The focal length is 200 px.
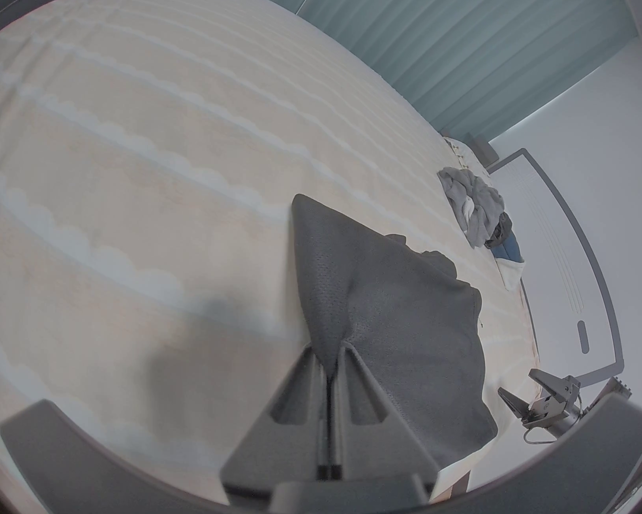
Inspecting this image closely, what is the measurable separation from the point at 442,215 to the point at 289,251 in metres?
0.355

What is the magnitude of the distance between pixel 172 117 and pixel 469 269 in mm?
503

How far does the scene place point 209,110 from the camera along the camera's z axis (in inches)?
5.50

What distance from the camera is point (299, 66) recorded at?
275 mm

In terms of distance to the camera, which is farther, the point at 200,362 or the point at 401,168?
the point at 401,168

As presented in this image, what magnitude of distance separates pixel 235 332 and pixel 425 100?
67.80 inches

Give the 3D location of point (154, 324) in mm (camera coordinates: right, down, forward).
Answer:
(-80, 34, 81)

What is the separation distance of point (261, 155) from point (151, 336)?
0.490 feet

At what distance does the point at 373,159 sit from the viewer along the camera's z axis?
276 mm

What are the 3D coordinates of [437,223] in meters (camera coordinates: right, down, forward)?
(0.207, -0.058, 0.331)

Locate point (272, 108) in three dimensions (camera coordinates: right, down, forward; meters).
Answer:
(-0.055, -0.162, 0.188)

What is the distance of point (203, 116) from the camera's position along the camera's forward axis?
13.4cm

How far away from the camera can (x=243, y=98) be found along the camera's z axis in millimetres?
168

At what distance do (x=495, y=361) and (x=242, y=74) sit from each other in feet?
2.062

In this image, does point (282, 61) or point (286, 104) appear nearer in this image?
point (286, 104)

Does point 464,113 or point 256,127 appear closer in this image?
point 256,127

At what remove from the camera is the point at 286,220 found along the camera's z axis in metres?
0.149

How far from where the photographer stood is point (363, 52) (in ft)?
2.964

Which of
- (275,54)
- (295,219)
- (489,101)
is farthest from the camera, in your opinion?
(489,101)

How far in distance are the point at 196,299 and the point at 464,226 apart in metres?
0.530

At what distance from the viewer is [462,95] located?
39.15 inches

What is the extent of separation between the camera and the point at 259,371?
3.97 inches

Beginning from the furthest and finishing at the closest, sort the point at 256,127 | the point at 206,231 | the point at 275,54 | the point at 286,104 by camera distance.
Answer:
the point at 275,54
the point at 286,104
the point at 256,127
the point at 206,231
